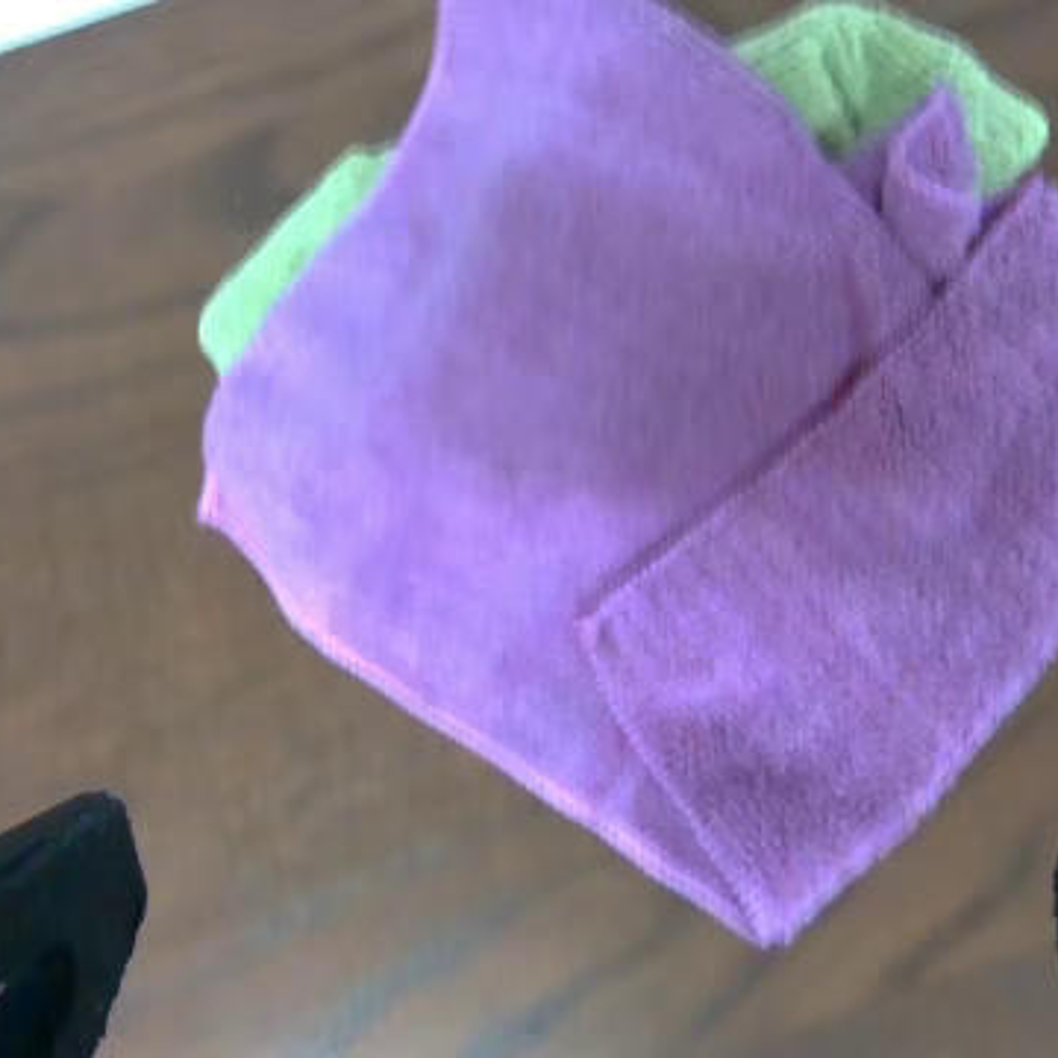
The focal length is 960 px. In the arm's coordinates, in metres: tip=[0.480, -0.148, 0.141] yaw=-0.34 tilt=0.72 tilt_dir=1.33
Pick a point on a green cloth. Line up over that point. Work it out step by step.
Green cloth: at (862, 72)
Where the gripper would land: (640, 834)
Error right in the image ≈ 0.061 m
Error up in the image ≈ 0.190 m
Image right, in the arm's axes = (cos(yaw), sin(yaw)) = (cos(-0.34), sin(-0.34)) = (0.943, -0.333)
Image up, in the arm's axes = (-sin(yaw), cos(yaw)) = (0.333, 0.943)
Move = error right * image right + error up * image up = 0.061 * (0.943, -0.333) + 0.190 * (0.333, 0.943) = (0.121, 0.159) m
Goal = tip + move = (0.480, -0.148) + (0.121, 0.159) = (0.601, 0.011) m
Distance to move = sqrt(0.121^2 + 0.159^2) = 0.200 m
Lined up to begin with (within 0.02 m)? 0.200 >= 0.02, so no
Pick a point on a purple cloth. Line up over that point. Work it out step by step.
Purple cloth: at (656, 504)
Where the gripper would land: (640, 834)
Error right in the image ≈ 0.005 m
Error up in the image ≈ 0.080 m
Image right, in the arm's axes = (cos(yaw), sin(yaw)) = (cos(-0.34), sin(-0.34)) = (0.943, -0.333)
Image up, in the arm's axes = (-sin(yaw), cos(yaw)) = (0.333, 0.943)
Move = error right * image right + error up * image up = 0.005 * (0.943, -0.333) + 0.080 * (0.333, 0.943) = (0.031, 0.074) m
Goal = tip + move = (0.480, -0.148) + (0.031, 0.074) = (0.511, -0.074) m
Distance to move = sqrt(0.031^2 + 0.074^2) = 0.080 m
Lined up to begin with (within 0.02 m)? 0.080 >= 0.02, so no
